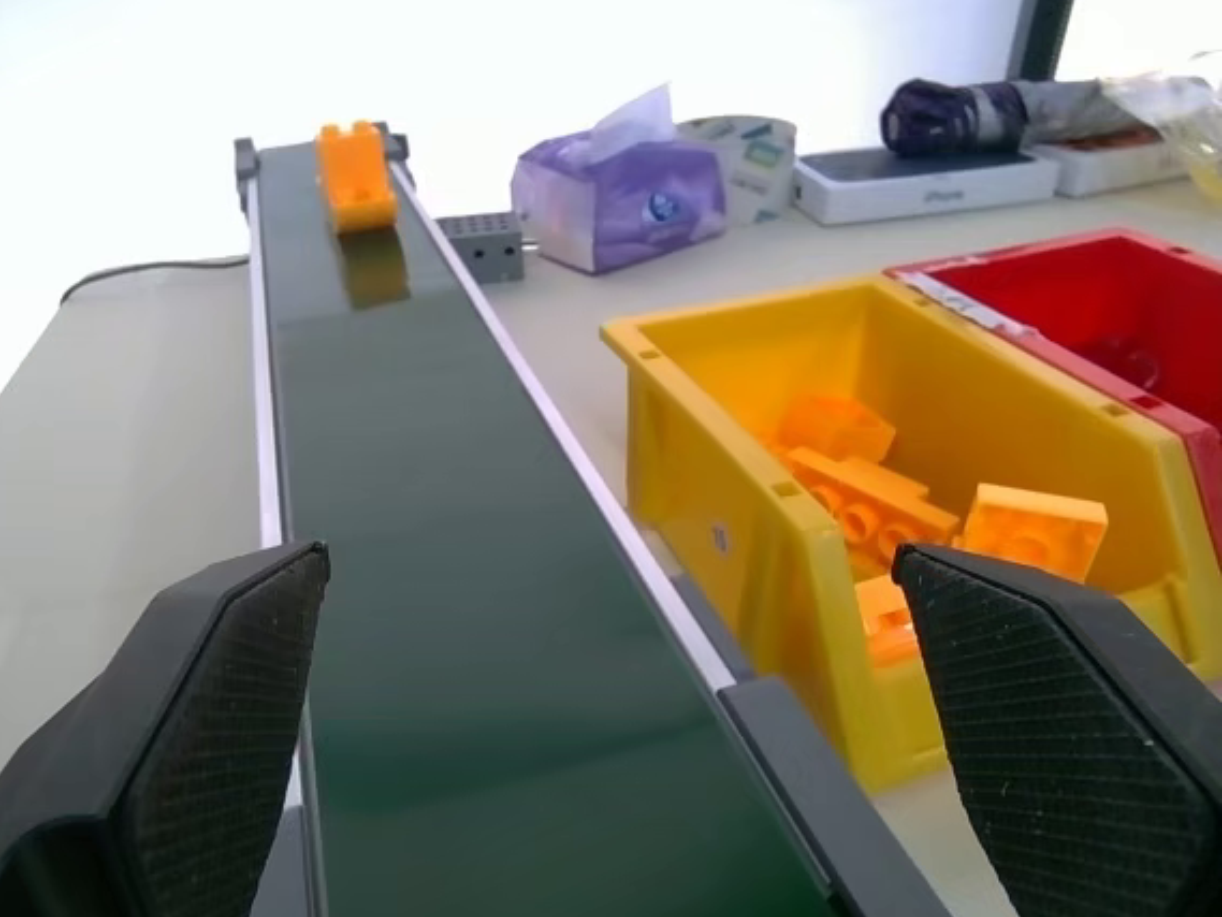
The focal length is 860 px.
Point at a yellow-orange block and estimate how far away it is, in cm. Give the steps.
Pixel: (1053, 533)
Edge pixels: (972, 509), (1098, 545)
Span in the image = sqrt((1098 - 972)^2 + (545 - 509)^2) = 131 px
True span ≈ 3.4 cm
Depth = focal length * true span / span in the image = 860 * 3.4 / 131 = 22.3 cm
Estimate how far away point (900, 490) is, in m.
0.285
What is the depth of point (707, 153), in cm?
57.6
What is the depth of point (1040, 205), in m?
0.626
